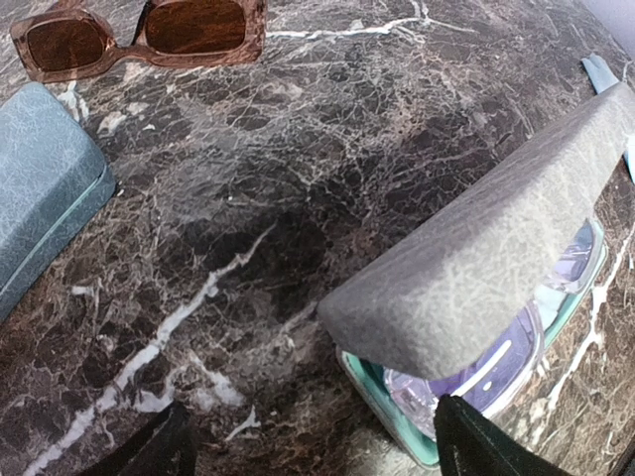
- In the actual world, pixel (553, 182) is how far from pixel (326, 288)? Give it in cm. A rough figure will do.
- That's roughly 9 cm.
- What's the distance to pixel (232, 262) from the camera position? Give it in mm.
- I'd estimate 132 mm.
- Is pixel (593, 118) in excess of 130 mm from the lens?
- no
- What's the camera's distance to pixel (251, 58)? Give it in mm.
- Maybe 164 mm.
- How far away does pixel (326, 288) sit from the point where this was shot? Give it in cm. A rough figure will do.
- 13 cm.
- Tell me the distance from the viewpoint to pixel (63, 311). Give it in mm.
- Depth: 115 mm.
